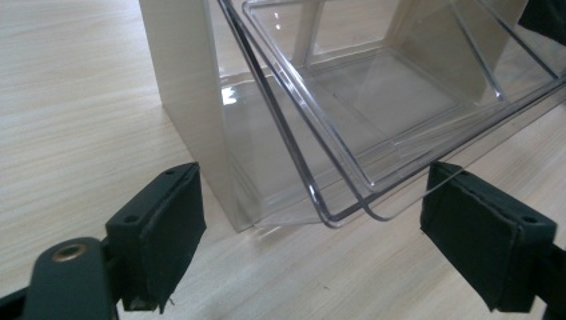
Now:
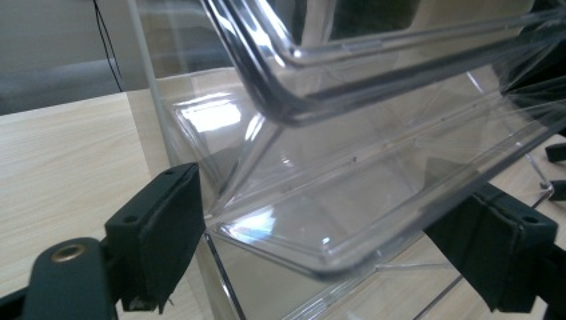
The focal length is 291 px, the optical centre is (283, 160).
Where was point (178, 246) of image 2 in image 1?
on the gripper
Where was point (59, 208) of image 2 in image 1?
[35, 76]
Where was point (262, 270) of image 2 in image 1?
[270, 143]
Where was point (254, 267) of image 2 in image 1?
[261, 141]
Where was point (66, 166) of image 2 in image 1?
[41, 39]
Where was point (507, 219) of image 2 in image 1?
on the gripper
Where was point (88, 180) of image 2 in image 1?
[69, 54]
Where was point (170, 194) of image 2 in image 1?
on the gripper
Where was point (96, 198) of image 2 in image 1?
[79, 70]
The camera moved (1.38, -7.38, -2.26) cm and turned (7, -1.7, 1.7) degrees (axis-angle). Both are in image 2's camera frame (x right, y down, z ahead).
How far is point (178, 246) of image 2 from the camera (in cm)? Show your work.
Match in image 1: it moves with the camera, so can't triangulate
Depth ≈ 8.2 cm
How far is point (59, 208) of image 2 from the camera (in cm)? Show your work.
Match in image 1: (35, 76)
Lens distortion: small
With the camera's turn undone = (35, 76) rotated by (-7, 1.7, -1.7) degrees = (54, 122)
Parallax in y = 122 − 208 = -86 px
Pixels from centre = 122 − 160 = -38 px
Depth = (focal length × move down − pixels from centre × move ahead) ÷ parallax = (291 × (-7.38) − (-38) × (-2.26)) ÷ (-86) = (-2147.58 − 85.88) ÷ (-86) = -2233.46 ÷ (-86) = 26.0 cm
